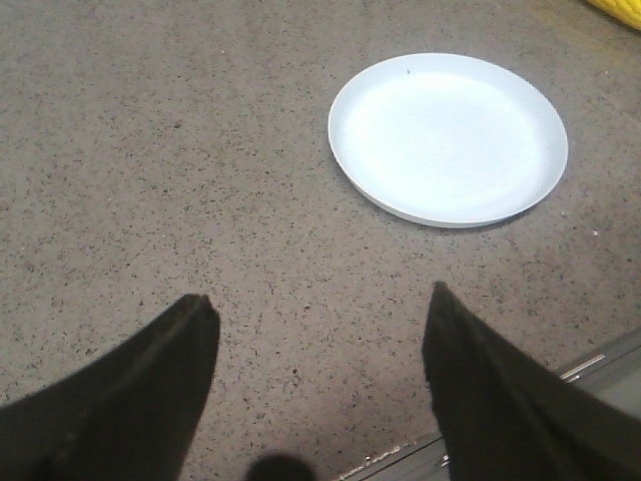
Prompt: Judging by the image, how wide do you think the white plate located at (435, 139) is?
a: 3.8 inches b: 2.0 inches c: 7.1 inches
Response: c

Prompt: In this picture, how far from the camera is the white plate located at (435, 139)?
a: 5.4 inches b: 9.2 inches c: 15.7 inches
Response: c

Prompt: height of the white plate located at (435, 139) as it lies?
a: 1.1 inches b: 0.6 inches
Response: b

